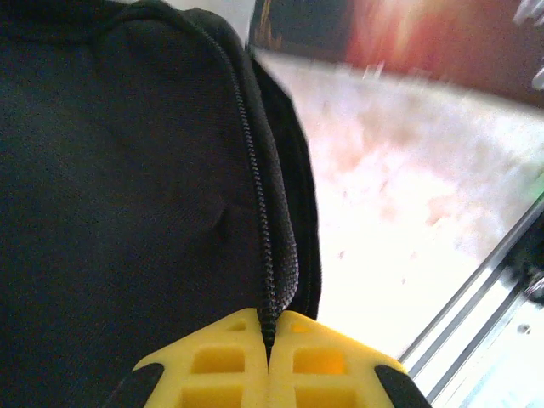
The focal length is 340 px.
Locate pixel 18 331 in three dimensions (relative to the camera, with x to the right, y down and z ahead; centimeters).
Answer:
(-13.9, 7.0, 18.5)

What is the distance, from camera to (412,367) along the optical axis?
11.86 inches

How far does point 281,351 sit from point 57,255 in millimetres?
178

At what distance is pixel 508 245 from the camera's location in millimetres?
350

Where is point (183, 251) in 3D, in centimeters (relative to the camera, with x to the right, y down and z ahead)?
(-5.1, 2.7, 20.5)

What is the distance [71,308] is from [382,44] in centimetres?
22.6

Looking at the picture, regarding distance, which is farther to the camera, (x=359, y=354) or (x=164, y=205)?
(x=164, y=205)

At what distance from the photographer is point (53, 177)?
0.668 feet

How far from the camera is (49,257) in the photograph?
0.19m

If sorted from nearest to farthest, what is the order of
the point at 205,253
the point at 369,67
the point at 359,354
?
the point at 359,354
the point at 369,67
the point at 205,253

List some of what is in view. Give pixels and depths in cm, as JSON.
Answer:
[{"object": "student bag", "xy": [127, 212], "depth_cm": 20.6}]

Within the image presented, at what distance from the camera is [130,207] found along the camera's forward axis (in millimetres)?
207

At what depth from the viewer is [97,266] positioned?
195mm

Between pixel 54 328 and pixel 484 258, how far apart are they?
37.6 centimetres

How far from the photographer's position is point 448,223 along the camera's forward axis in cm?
33.2

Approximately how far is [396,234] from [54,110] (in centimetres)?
29.3

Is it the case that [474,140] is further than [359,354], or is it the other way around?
[474,140]

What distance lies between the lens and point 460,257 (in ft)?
1.09
